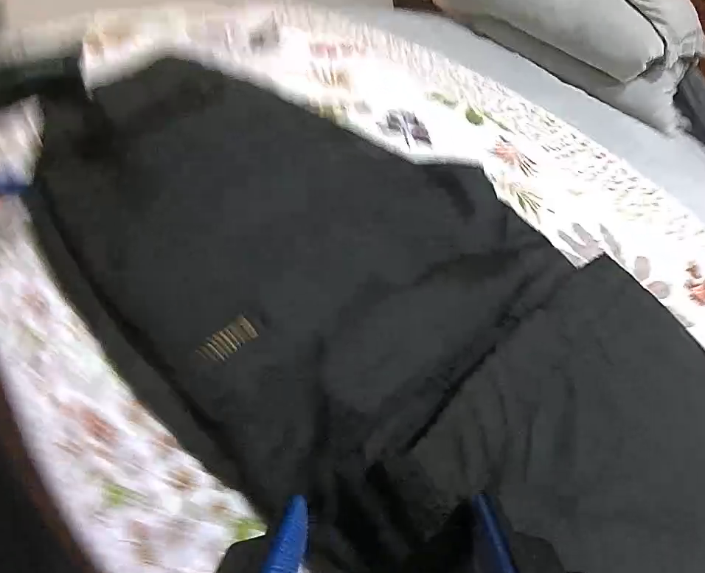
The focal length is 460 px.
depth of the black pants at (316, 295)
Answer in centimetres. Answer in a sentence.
The z-distance from the camera to the black pants at (316, 295) is 20.4 centimetres.
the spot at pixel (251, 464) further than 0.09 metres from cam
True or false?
True
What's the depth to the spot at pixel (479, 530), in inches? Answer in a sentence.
In camera coordinates, the spot at pixel (479, 530) has a depth of 3.6 inches.
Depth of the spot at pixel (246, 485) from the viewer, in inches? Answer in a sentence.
In camera coordinates, the spot at pixel (246, 485) has a depth of 6.5 inches.
